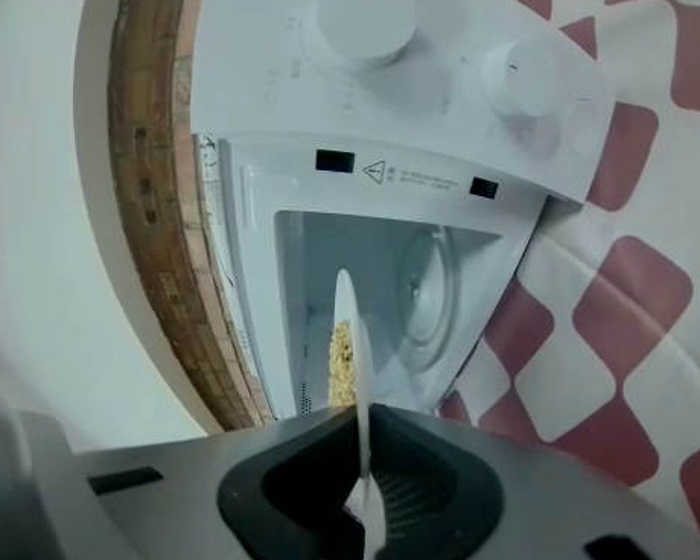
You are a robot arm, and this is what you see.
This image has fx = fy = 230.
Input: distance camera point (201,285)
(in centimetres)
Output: I'd say 58.1 cm.
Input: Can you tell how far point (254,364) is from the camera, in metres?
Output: The camera is 0.214 m from point (254,364).
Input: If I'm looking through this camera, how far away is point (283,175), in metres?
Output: Looks like 0.132 m.
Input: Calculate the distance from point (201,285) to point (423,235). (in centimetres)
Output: I'd say 58.1 cm.
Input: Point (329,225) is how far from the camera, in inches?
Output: Point (329,225) sits about 16.4 in away.
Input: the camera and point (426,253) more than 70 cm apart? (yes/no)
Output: no
